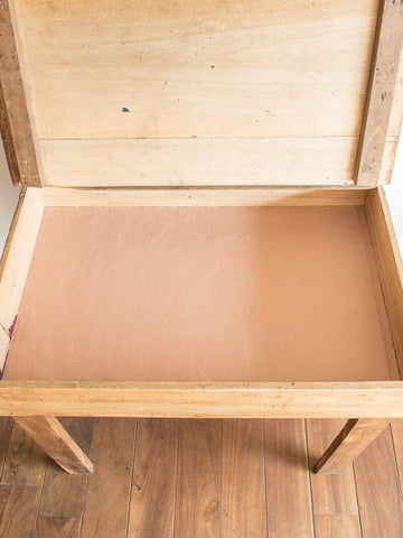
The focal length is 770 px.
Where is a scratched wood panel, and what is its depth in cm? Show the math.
Pixel: (202, 161)
Endpoints: (45, 164), (354, 159)
Size in the image = √((354 − 45)² + (164 − 159)²) = 309 px
Physical size ≈ 53.4 cm
Distance = focal length × physical size / size in the image = 770 × 53.4 / 309 = 133.1 cm
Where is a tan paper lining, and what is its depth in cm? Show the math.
Pixel: (203, 295)
Endpoints: (25, 298), (381, 295)
Size in the image = √((381 − 25)² + (298 − 295)²) = 356 px
Physical size ≈ 61.1 cm
Distance = focal length × physical size / size in the image = 770 × 61.1 / 356 = 132.2 cm
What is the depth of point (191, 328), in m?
1.281
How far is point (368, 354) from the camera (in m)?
1.246
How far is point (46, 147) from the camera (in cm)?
132.2
